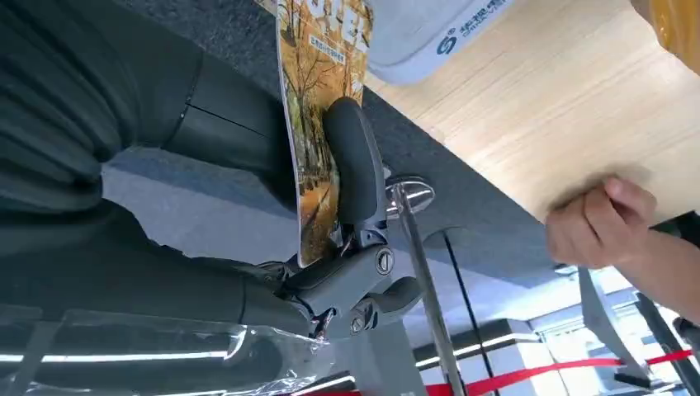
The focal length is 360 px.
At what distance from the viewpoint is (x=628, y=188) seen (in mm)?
324

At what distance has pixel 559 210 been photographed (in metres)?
0.369

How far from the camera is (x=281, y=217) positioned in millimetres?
1813

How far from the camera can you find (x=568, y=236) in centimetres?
36.0

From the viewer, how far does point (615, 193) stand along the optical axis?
326mm

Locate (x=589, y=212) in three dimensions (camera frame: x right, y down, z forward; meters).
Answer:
(0.231, 0.011, 0.341)

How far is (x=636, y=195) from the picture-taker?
0.325 m

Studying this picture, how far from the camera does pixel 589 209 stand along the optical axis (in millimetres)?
342

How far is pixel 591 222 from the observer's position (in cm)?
34.3

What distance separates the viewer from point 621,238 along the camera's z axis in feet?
1.105
